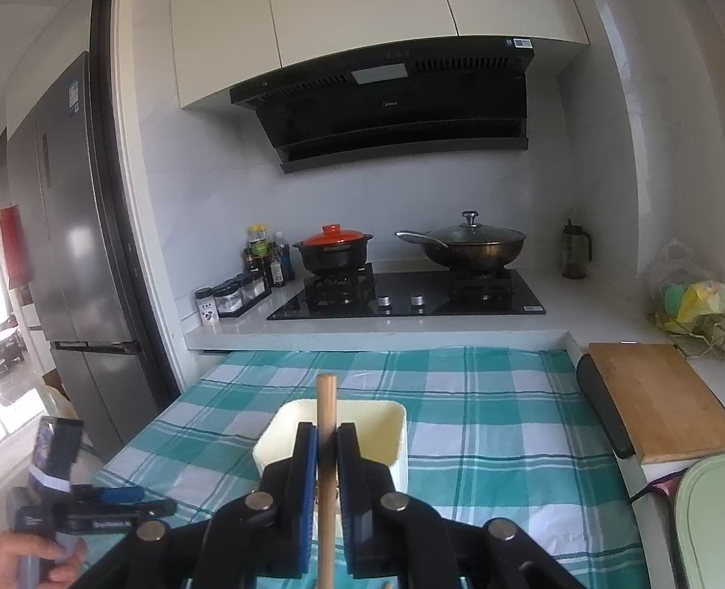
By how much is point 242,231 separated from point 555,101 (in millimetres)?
1320

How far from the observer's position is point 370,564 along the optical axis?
5.4cm

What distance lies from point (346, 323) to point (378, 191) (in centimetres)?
62.1

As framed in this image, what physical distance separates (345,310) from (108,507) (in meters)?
0.80

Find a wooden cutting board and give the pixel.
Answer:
(666,401)

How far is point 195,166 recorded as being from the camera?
103.4cm

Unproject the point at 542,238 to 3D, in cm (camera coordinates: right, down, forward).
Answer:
(67.2, -22.2, 117.5)

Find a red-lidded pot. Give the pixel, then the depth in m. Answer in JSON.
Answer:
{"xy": [333, 250], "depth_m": 1.032}

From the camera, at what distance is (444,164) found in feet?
3.93

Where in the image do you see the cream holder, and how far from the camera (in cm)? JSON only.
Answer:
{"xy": [387, 429], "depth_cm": 41.6}

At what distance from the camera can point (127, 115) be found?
28.38 inches

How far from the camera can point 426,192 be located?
1.25 metres

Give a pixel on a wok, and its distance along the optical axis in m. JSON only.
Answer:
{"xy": [467, 244], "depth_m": 0.868}

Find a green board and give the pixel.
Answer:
(717,543)

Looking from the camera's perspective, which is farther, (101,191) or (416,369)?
(101,191)

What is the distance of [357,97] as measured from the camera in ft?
3.30

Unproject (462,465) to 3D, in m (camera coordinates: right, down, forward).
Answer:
(0.149, 0.239, 0.445)

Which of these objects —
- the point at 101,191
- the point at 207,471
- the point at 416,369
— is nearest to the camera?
the point at 207,471

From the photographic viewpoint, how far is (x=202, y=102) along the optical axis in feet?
3.15

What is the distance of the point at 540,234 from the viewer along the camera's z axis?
117.4cm

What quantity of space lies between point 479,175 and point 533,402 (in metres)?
0.89

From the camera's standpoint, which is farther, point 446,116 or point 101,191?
point 446,116
